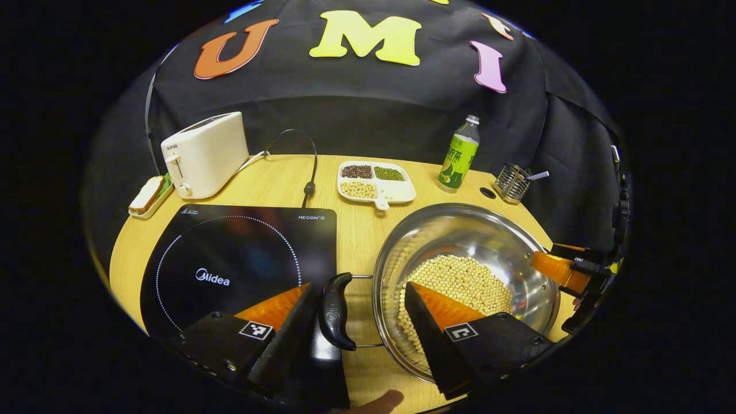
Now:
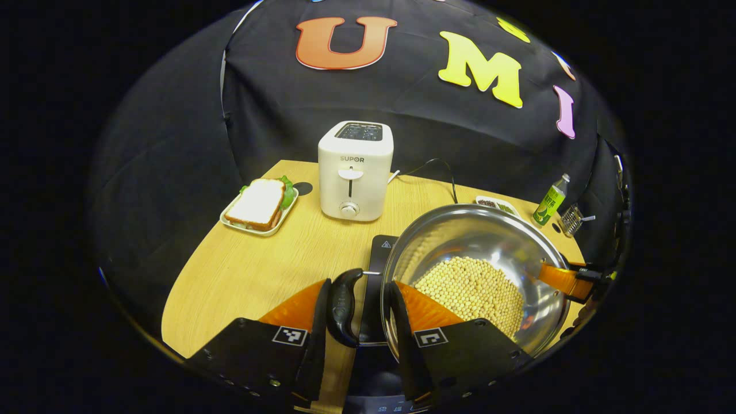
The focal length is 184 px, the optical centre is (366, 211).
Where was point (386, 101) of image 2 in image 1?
[259, 90]
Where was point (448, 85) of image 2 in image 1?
[322, 61]
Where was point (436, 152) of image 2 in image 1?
[314, 127]
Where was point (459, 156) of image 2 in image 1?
[342, 128]
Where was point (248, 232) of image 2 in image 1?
[143, 219]
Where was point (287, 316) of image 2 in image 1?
on the gripper
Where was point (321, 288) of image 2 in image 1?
on the gripper
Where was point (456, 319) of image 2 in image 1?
on the gripper
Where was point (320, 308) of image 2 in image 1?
on the gripper
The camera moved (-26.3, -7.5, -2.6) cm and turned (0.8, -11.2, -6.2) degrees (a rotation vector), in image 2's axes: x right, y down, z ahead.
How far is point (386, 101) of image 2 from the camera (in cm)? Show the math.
Match in image 1: (259, 90)
Lens distortion: too large to triangulate
Depth by eye ≈ 46.0 cm
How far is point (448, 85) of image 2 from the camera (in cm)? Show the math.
Match in image 1: (322, 61)
Lens distortion: too large to triangulate
Depth by eye ≈ 40.3 cm
